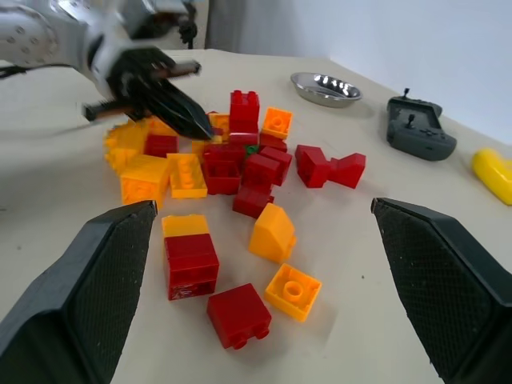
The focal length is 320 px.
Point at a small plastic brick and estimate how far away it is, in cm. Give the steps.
Position in the image: (241, 318)
Edges: (214, 327), (264, 305)
Apparent size = √((264 - 214)² + (327 - 305)²) = 55 px
Actual size ≈ 3.4 cm
Distance = focal length × actual size / apparent size = 320 × 3.4 / 55 = 19.8 cm
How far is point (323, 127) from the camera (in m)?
0.490
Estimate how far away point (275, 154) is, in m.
0.326
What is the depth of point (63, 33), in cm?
25.9
